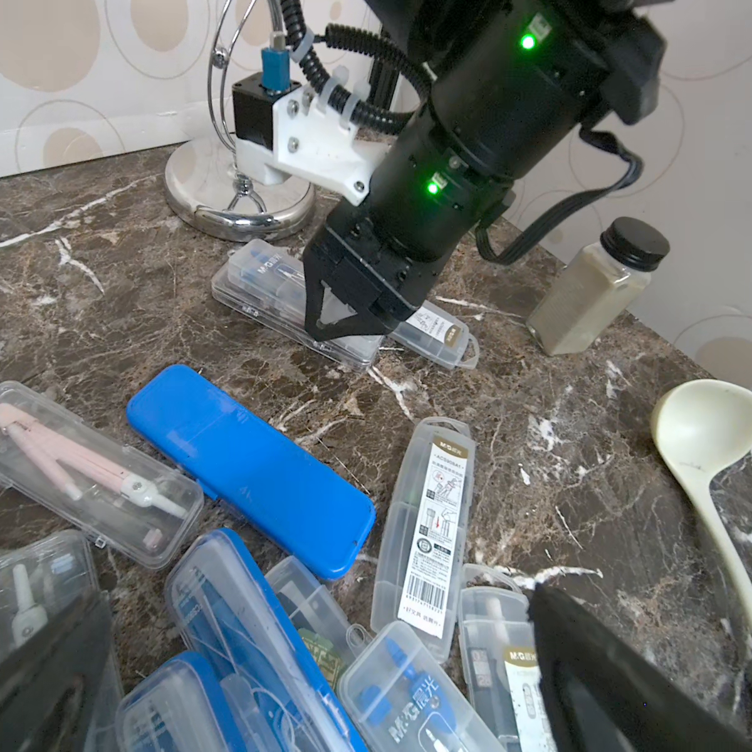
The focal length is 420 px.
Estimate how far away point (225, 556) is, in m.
0.189
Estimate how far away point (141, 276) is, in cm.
33.5
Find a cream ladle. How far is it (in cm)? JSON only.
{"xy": [710, 416], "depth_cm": 31.4}
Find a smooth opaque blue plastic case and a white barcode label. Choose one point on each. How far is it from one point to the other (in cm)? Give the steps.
Smooth opaque blue plastic case: at (250, 468), depth: about 24.4 cm
White barcode label: at (434, 536), depth: about 23.8 cm
Gap in the image plane: about 11.1 cm
Depth gap = 24.4 - 23.8 = 0.6 cm
Straight-line distance = sqrt(gap in the image plane^2 + depth gap^2) = sqrt(11.1^2 + 0.6^2) = 11.1 cm
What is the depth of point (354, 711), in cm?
17.3
